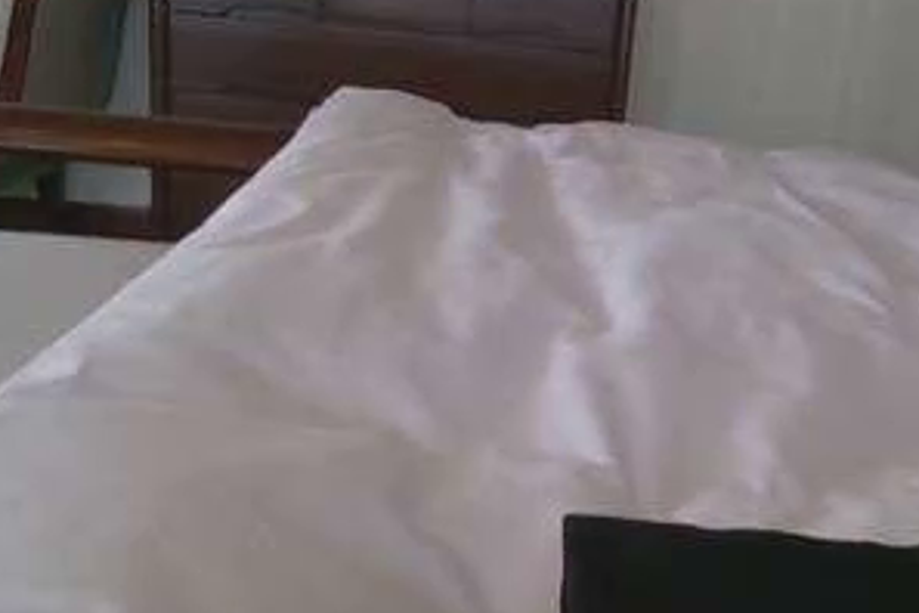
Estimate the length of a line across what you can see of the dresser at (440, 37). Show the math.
Physical size ≈ 112.3 cm
Endpoints: (154, 12), (629, 55)
Size in pixels = √((629 - 154)² + (55 - 12)²) = 477 px
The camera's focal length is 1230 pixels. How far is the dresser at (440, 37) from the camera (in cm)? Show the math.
Depth = focal length · physical size / size in pixels = 1230 · 112.3 / 477 = 289.6 cm
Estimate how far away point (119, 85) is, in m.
3.282
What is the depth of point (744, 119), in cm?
353.3
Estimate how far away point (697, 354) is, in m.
0.614
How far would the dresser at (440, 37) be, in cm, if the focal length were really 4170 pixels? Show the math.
Depth = focal length · physical size / size in pixels = 4170 · 112.3 / 477 = 981.7 cm
